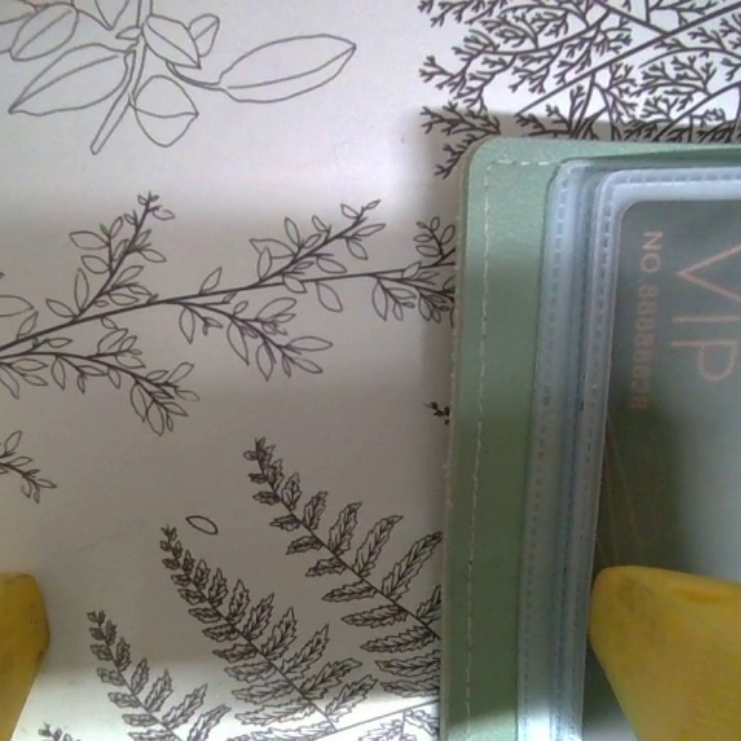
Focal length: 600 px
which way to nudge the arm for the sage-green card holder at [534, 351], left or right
right

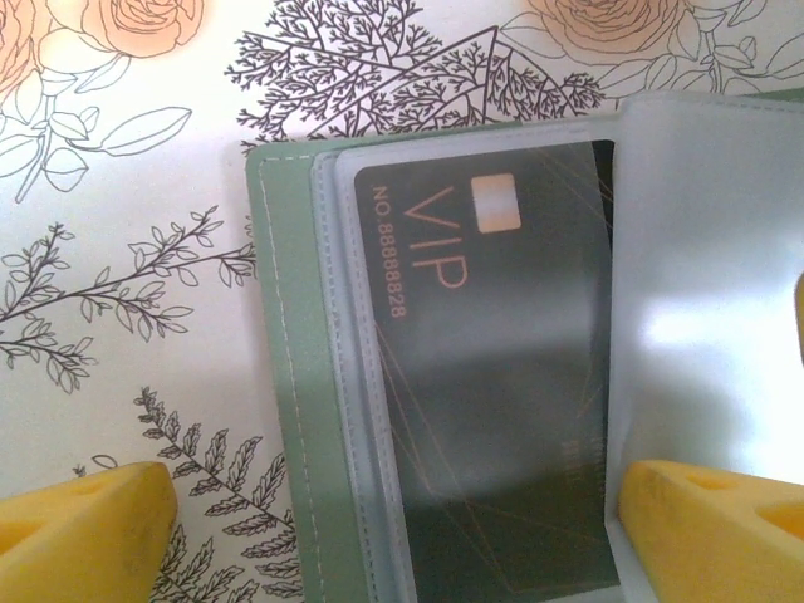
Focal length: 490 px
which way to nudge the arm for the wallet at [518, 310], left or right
right

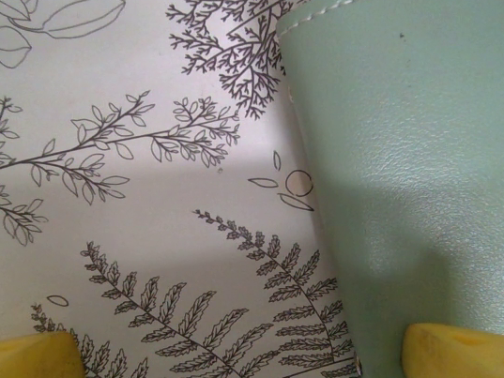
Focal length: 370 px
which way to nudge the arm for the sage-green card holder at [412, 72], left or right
right

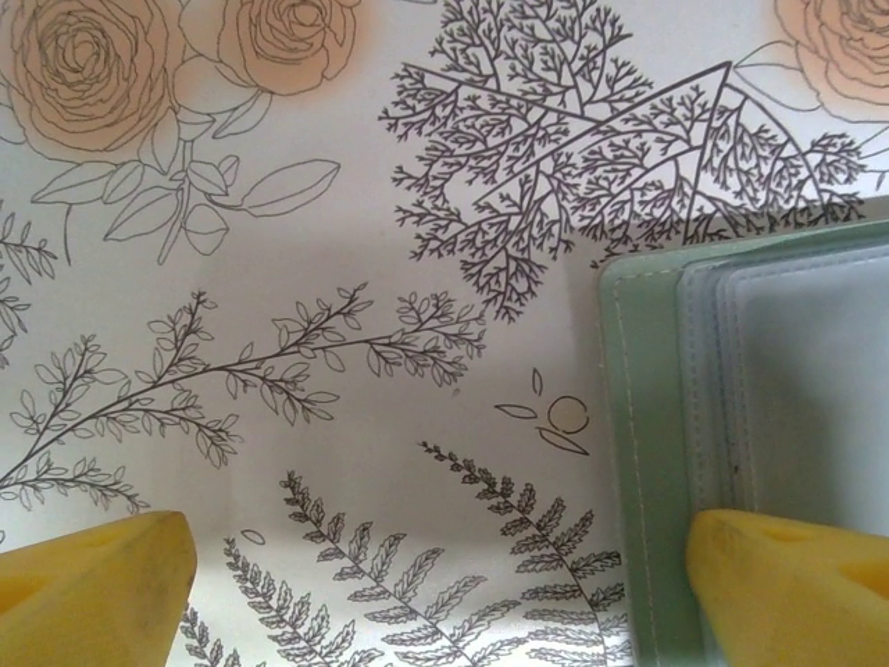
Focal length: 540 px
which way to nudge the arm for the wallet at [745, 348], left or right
right

